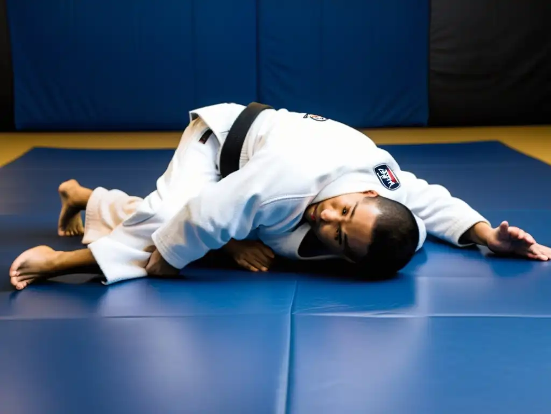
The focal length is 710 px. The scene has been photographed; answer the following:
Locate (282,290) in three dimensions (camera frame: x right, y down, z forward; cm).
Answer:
(2, 25, 211)

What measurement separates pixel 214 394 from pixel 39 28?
5131mm

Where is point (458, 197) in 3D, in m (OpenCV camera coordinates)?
(0.88, -0.05, 3.38)

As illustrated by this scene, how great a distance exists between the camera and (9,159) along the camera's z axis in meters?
4.75

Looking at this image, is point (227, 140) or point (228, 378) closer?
point (228, 378)

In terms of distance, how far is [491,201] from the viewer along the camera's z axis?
10.7 feet

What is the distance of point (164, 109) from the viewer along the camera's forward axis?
6.01m

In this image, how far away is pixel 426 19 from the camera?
6.02 metres

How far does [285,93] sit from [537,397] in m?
4.76

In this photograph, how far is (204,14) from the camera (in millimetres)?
5863

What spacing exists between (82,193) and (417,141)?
129 inches

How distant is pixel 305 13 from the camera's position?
19.4 feet

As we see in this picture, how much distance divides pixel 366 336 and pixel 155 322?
1.80 ft

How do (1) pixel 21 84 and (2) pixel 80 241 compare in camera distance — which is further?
(1) pixel 21 84

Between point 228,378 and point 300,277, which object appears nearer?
point 228,378

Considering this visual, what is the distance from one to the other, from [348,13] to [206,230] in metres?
4.31

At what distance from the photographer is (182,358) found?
1649 millimetres

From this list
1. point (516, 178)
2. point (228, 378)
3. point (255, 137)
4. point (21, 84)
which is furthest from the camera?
point (21, 84)

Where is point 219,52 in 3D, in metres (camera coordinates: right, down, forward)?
(-0.47, -1.29, 5.91)

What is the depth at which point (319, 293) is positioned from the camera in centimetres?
207

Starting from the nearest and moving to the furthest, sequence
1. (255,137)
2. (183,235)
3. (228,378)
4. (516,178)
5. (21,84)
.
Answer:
(228,378) < (183,235) < (255,137) < (516,178) < (21,84)

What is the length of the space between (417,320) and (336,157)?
0.61 meters

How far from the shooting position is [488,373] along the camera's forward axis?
1567 millimetres
